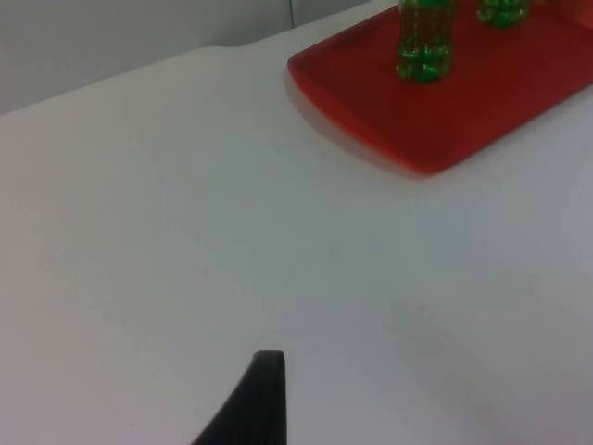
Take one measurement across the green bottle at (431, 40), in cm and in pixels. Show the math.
Real size ≈ 5.6 cm
Edge pixels: (400, 39), (451, 42)
Size in the image = sqrt((451 - 400)^2 + (42 - 39)^2) = 51 px
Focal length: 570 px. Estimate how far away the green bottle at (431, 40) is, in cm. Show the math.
Depth = focal length * real size / size in the image = 570 * 5.6 / 51 = 62.6 cm
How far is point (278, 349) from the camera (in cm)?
44.9
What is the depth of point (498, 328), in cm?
44.3
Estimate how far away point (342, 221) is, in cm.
53.0
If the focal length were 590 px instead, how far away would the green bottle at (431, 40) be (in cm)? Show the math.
Depth = focal length * real size / size in the image = 590 * 5.6 / 51 = 64.8 cm
